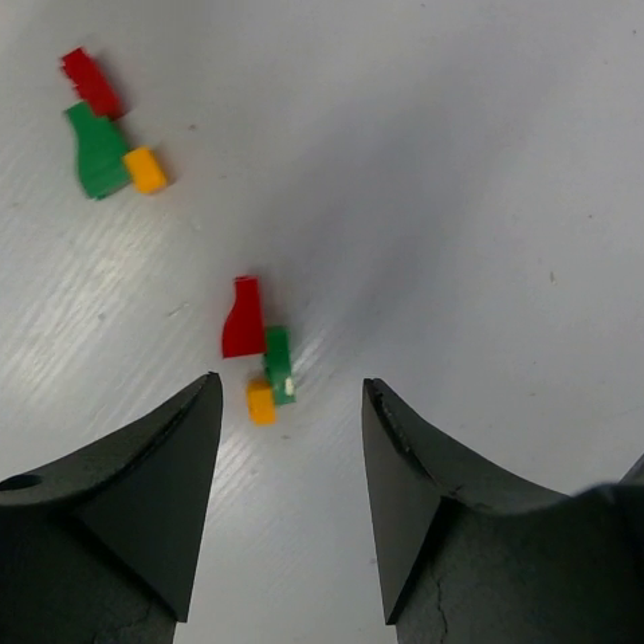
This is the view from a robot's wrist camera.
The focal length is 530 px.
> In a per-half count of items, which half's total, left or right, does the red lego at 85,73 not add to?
right
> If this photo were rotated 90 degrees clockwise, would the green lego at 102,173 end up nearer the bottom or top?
top
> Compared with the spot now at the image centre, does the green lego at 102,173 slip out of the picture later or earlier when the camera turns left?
later
